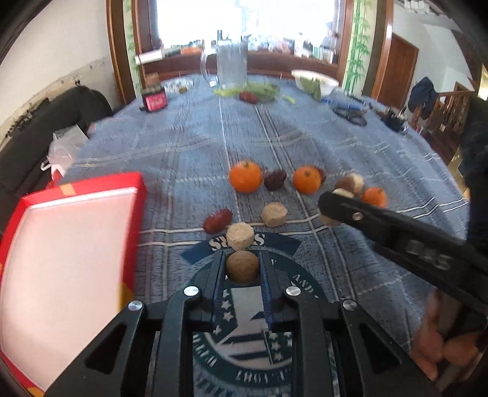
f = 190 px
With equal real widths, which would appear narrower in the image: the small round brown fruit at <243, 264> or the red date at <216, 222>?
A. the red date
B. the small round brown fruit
A
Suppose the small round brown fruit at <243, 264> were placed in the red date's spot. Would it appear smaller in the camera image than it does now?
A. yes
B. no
A
